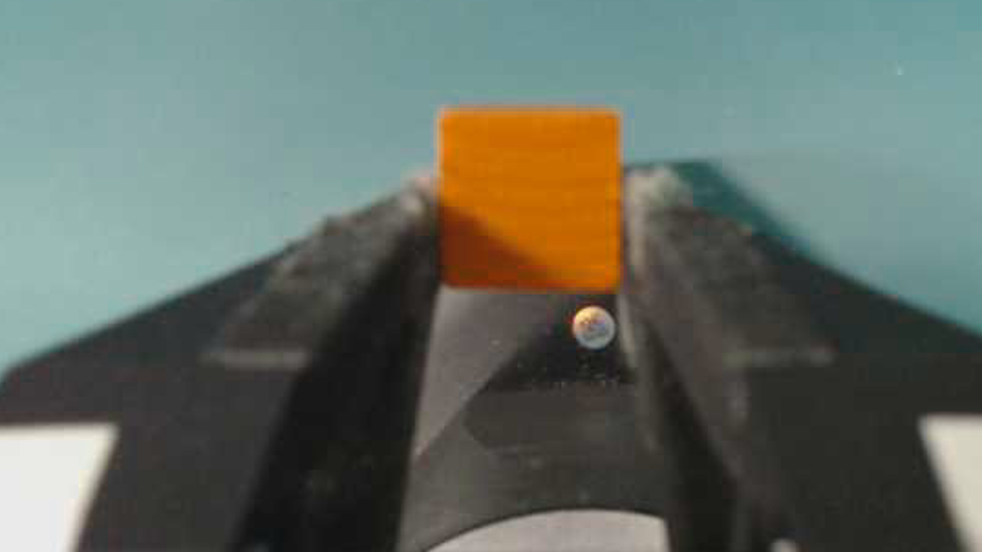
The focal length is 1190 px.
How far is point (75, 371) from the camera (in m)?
0.09
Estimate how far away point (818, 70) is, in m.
0.31
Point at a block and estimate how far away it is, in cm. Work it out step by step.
Pixel: (531, 200)
Opposite edges: (529, 108), (529, 291)
Span in pixels = 291 - 108 = 183 px
Actual span ≈ 2.3 cm
Depth = focal length · actual span / span in pixels = 1190 · 2.3 / 183 = 15.0 cm
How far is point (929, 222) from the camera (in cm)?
31.1
